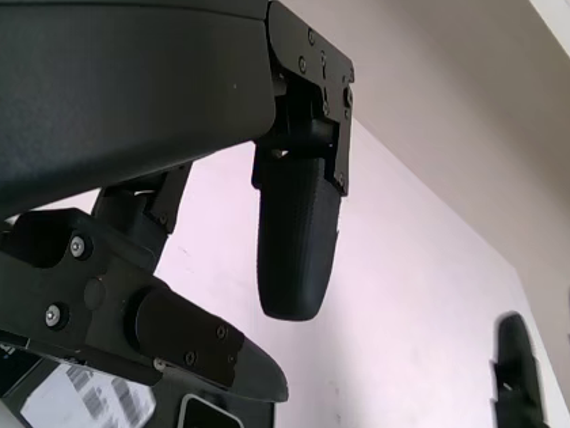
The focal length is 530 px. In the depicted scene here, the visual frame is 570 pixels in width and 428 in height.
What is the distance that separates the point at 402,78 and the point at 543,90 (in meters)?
0.144

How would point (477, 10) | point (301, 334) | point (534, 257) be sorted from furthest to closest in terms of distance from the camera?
point (534, 257) > point (477, 10) > point (301, 334)

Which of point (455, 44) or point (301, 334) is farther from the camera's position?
point (455, 44)

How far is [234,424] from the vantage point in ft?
0.832

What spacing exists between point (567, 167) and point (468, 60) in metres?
0.199

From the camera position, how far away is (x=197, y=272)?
32.7 centimetres

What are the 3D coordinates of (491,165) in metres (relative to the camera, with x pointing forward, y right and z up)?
(0.667, 0.244, 0.057)

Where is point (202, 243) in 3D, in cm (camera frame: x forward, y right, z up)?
(34.1, -5.4, -1.9)

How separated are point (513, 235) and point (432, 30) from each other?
0.336 metres

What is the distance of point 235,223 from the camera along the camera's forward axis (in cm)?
37.3

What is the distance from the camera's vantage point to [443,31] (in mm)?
550

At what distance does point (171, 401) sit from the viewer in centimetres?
23.4

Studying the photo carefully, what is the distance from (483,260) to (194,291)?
45.3 centimetres

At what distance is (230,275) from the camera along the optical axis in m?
0.347

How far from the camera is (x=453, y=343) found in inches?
20.74

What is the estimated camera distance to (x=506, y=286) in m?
0.685

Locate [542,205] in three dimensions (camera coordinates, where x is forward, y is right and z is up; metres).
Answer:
(0.711, 0.323, 0.009)

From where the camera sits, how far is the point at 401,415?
16.44 inches

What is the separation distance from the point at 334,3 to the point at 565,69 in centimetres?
24.1

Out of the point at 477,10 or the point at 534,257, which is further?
the point at 534,257

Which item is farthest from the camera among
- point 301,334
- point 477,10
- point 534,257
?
point 534,257

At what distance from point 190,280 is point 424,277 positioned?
29.1 centimetres
